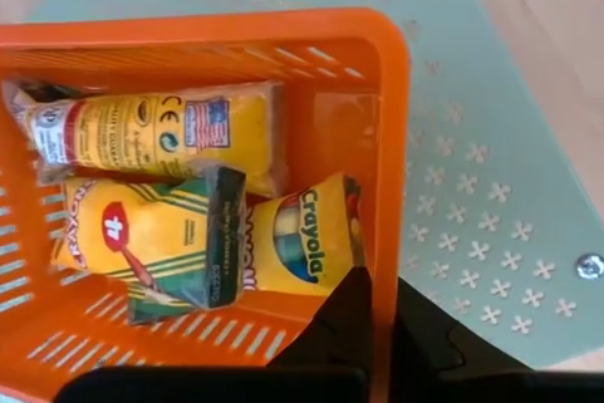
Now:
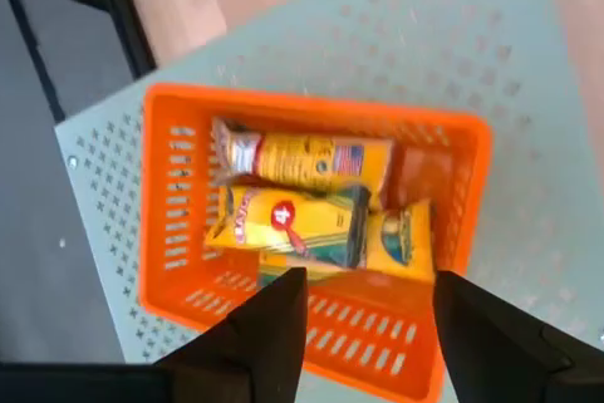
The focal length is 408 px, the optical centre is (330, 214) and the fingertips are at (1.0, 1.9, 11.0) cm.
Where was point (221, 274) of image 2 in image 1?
[95, 301]
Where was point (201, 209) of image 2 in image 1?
[36, 219]
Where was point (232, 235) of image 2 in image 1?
[71, 256]
